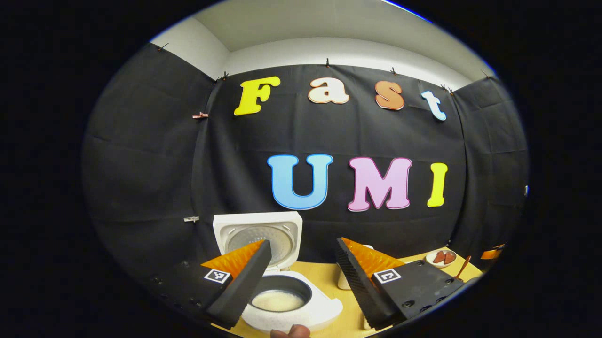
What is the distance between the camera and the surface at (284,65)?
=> 31.5 in.
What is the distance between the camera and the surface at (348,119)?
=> 28.4 in.
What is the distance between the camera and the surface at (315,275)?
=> 21.7 in.
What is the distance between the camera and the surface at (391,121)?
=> 26.9 in.
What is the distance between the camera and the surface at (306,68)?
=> 30.5 in.
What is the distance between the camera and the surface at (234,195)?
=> 30.4 in.
